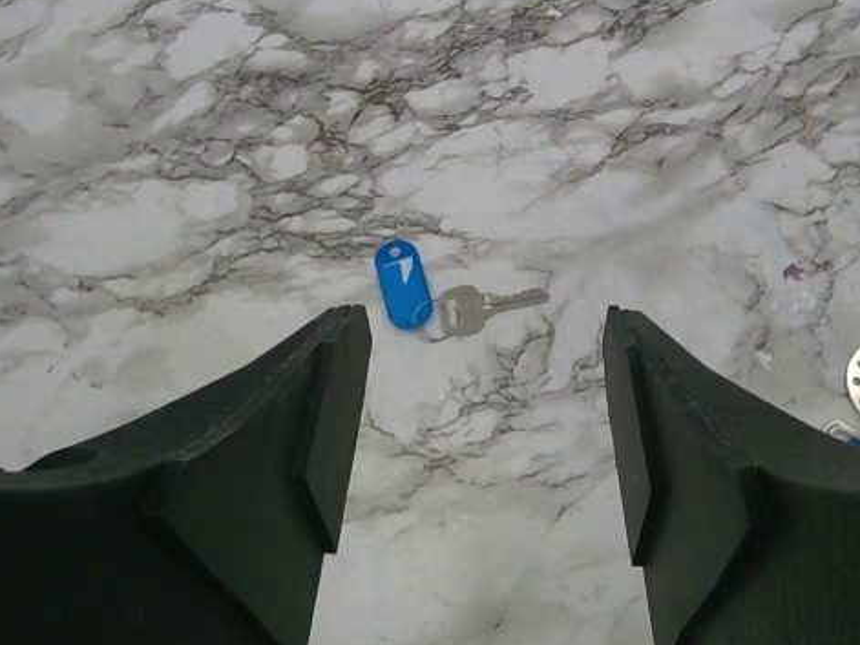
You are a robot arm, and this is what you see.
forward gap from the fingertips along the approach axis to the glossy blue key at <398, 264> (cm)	13.6
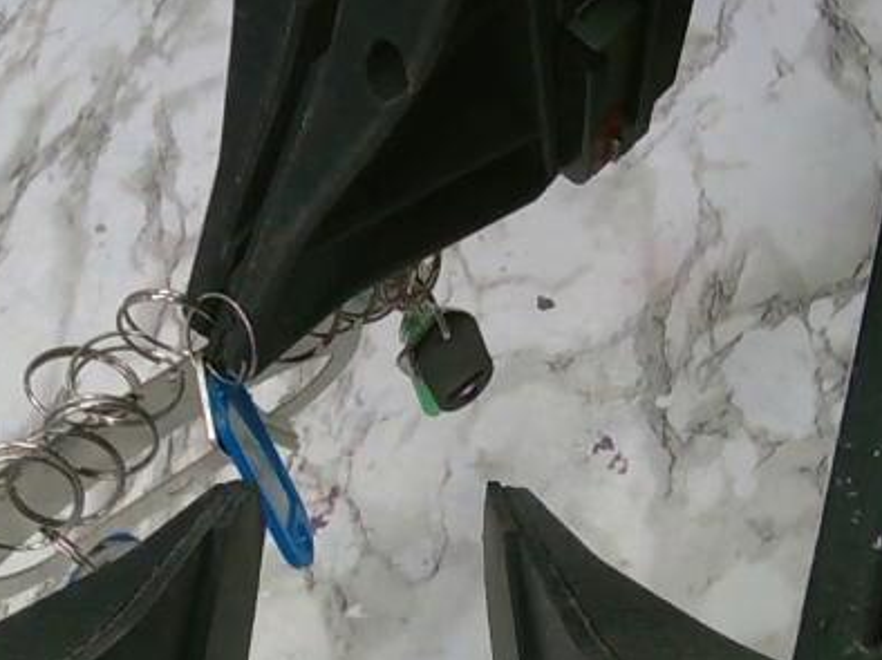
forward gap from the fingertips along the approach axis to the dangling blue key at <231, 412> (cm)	3.2
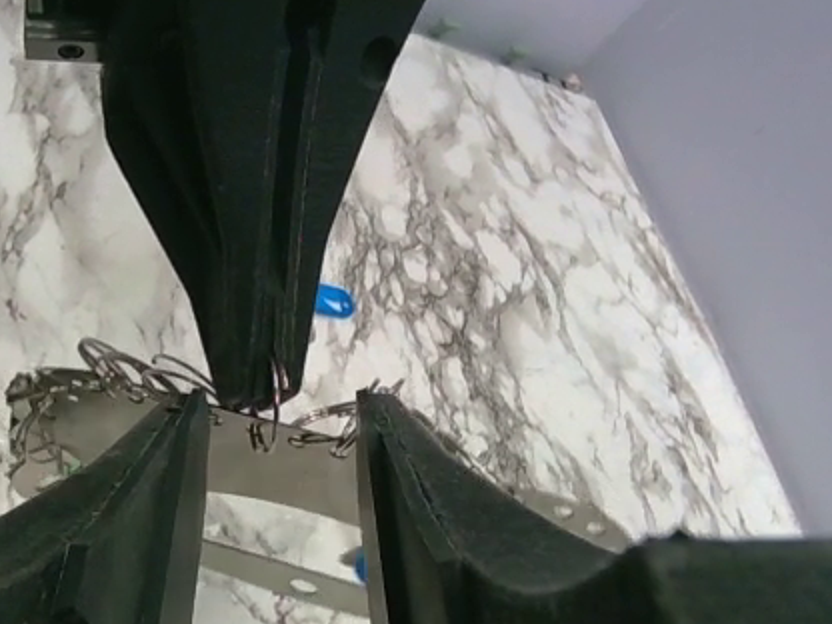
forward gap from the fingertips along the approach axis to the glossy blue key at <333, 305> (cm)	25.4
